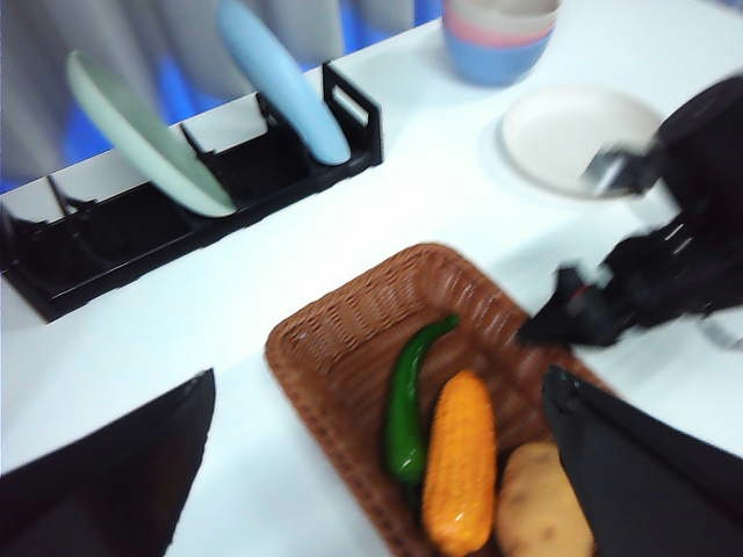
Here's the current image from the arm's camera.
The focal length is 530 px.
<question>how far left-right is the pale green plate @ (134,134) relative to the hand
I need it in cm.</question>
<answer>I'd say 20.3 cm left.</answer>
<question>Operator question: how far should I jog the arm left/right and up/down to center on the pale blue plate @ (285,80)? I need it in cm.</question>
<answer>8.6 cm left and 7.3 cm up, then it's aligned.</answer>
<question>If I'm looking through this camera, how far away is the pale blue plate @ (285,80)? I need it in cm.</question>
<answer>Roughly 47.7 cm.</answer>
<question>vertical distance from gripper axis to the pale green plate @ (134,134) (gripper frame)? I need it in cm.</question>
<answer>3.1 cm up relative to the gripper axis.</answer>
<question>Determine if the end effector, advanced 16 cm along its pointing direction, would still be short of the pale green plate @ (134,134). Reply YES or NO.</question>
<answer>YES</answer>
